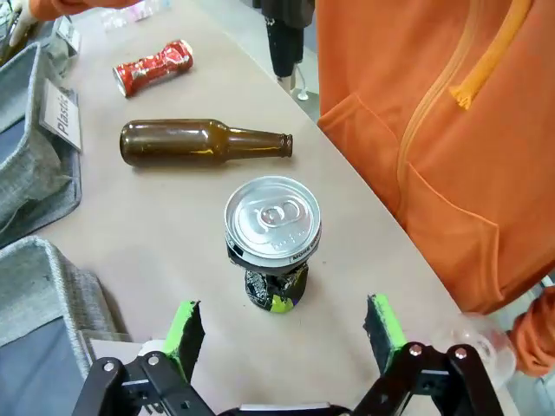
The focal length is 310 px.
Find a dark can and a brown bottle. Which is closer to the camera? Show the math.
Dark can: at (272, 212), depth: about 17.8 cm
Brown bottle: at (187, 140), depth: about 31.9 cm
Comparison: 17.8 < 31.9
Closer to the camera: dark can
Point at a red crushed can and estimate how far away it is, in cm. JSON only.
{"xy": [174, 61], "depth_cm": 42.5}
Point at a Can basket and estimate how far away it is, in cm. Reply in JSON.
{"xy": [43, 288], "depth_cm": 24.8}
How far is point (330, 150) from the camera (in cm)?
37.3
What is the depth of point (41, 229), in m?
0.30
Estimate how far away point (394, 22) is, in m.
0.23
